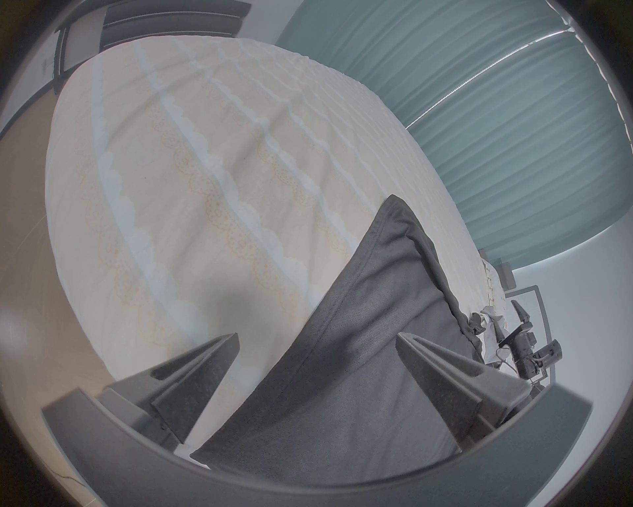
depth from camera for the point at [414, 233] Roughly 257 millimetres.
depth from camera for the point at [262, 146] Roughly 154 millimetres.
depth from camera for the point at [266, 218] Roughly 135 millimetres.
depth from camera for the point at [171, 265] Roughly 86 millimetres.
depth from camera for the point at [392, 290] Roughly 189 millimetres.
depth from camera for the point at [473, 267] Roughly 673 millimetres.
